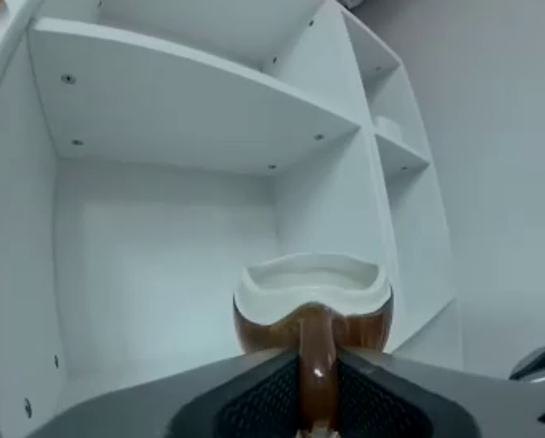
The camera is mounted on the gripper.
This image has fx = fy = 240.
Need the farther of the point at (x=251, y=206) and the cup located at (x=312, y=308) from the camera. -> the point at (x=251, y=206)
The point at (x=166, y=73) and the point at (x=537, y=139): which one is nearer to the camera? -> the point at (x=166, y=73)
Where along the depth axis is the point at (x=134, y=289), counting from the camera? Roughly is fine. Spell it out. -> fourteen inches
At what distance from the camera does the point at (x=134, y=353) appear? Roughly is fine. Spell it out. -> thirteen inches
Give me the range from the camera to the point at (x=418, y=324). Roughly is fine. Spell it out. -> thirteen inches
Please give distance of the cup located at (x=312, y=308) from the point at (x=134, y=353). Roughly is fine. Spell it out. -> fourteen inches
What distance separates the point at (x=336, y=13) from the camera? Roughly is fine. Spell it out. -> sixteen inches
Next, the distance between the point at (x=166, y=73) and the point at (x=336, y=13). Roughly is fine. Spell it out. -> sixteen inches
